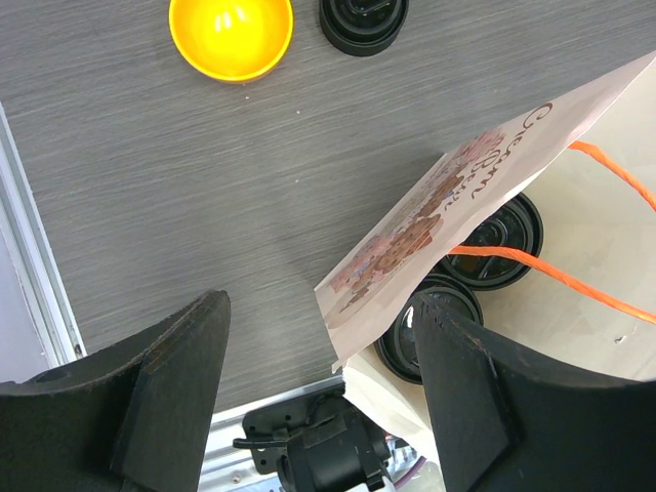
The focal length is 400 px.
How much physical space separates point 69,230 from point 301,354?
0.279 metres

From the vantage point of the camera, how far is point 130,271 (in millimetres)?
425

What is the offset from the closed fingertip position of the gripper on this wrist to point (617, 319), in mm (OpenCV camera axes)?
(181, 25, 96)

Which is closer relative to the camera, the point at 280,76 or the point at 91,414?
the point at 91,414

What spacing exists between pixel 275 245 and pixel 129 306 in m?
0.168

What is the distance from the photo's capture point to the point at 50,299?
1.395 feet

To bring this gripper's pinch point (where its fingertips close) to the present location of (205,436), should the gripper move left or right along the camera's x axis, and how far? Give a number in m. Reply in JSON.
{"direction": "left", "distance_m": 0.034}

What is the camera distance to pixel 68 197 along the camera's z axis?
0.417 metres

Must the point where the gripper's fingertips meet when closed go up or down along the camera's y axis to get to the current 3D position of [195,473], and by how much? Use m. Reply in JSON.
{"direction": "down", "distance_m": 0.044}

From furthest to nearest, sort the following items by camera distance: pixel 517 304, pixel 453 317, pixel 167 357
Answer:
pixel 517 304 > pixel 453 317 > pixel 167 357

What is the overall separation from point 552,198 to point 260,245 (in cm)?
28.0

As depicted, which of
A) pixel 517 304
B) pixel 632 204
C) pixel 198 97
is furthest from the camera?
pixel 198 97

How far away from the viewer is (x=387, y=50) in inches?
16.98

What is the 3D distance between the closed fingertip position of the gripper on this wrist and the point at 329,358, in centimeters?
31.3

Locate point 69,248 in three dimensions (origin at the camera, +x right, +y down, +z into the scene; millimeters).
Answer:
(-273, 0, 420)

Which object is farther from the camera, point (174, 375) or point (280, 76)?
point (280, 76)

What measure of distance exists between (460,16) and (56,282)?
52.0 cm

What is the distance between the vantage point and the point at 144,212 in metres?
0.423

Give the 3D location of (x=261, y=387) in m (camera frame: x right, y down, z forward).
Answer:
(-0.074, 0.153, 0.441)

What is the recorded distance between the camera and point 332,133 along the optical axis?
1.418ft

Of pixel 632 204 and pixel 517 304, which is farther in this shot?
pixel 517 304

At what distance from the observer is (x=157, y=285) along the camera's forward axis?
428 mm

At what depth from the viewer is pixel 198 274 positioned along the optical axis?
0.430 metres

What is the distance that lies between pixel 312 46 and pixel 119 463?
437 millimetres

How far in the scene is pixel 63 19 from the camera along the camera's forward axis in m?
0.408

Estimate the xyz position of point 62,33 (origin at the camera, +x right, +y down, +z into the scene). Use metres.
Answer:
(-0.274, -0.221, 0.409)

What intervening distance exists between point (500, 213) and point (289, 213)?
21.8 centimetres
